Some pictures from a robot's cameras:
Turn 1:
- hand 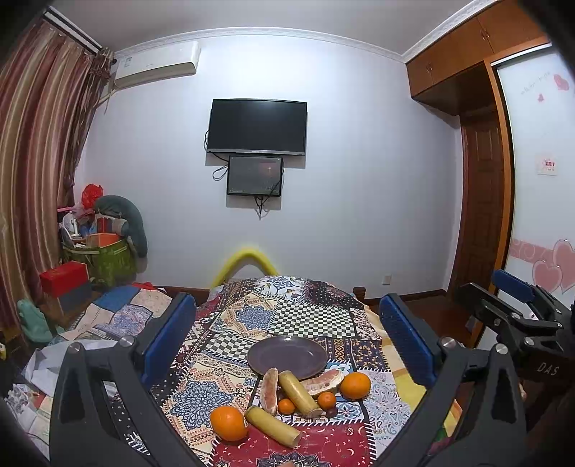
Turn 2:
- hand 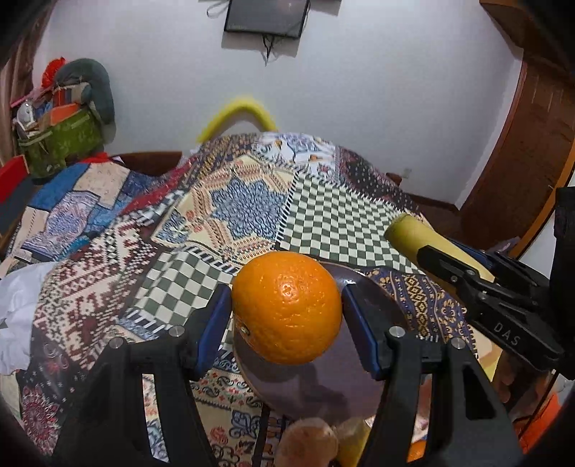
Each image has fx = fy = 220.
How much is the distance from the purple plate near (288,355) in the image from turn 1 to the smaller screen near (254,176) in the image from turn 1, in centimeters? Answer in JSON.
{"result_cm": 128}
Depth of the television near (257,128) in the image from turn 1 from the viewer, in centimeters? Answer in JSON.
{"result_cm": 148}
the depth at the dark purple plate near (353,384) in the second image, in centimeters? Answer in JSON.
{"result_cm": 17}
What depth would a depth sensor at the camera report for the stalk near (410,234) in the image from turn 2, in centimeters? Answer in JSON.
{"result_cm": 16}
